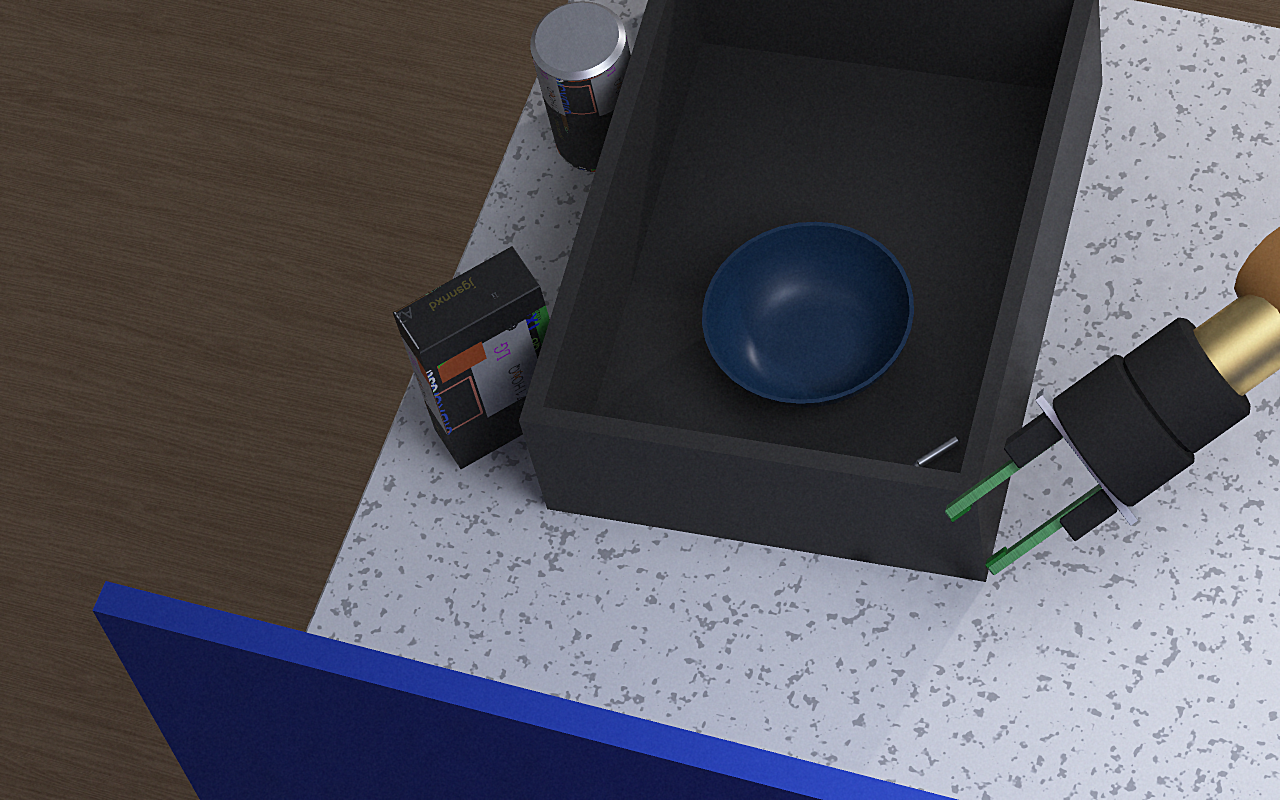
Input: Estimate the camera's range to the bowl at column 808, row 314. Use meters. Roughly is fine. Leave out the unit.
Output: 2.5
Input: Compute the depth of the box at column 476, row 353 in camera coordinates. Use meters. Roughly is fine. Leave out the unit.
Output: 2.4
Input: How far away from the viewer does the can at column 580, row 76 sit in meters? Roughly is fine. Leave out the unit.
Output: 2.5
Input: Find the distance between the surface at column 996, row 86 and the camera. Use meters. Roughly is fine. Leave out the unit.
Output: 2.6
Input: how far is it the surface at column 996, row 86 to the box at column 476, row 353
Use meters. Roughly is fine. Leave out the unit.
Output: 0.4
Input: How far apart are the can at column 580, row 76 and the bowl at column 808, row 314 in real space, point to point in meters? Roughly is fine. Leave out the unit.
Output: 0.2
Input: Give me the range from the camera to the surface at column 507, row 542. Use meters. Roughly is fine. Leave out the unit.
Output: 2.5
